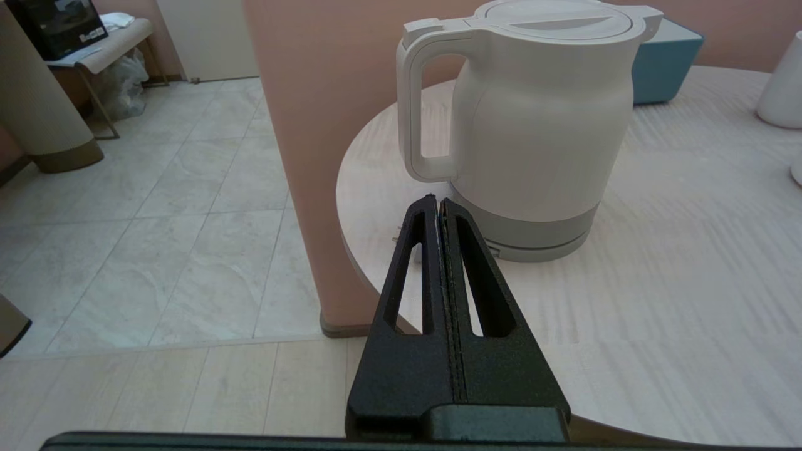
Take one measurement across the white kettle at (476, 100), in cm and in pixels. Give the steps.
Physical span: about 17.5 cm
Endpoints: (397, 76), (620, 146)
Span in the image = sqrt((620 - 397)^2 + (146 - 76)^2) = 234 px
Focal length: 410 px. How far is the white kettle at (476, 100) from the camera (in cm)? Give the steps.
Depth = focal length * physical span / span in the image = 410 * 17.5 / 234 = 30.7 cm
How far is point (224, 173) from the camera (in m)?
1.90
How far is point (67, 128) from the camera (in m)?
1.83
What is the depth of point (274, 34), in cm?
64.0
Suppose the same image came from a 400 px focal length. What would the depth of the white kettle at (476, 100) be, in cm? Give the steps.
Depth = focal length * physical span / span in the image = 400 * 17.5 / 234 = 29.9 cm
